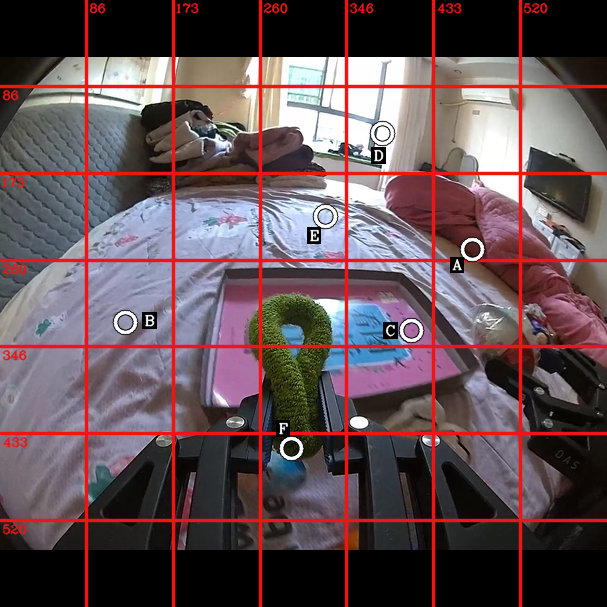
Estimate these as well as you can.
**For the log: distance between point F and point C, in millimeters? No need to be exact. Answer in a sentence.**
It's about 276 millimetres.

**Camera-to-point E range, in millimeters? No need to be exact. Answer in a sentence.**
Point E sits about 650 millimetres away.

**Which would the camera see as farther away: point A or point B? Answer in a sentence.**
My answer is point A.

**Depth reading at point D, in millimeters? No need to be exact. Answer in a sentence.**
Its depth is about 2463 millimetres.

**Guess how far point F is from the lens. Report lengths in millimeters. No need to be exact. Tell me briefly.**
Close to 83 millimetres.

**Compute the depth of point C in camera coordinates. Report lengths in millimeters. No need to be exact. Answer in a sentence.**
I'd estimate 305 millimetres.

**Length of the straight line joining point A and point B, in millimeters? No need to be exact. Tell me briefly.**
Looks like 981 millimetres.

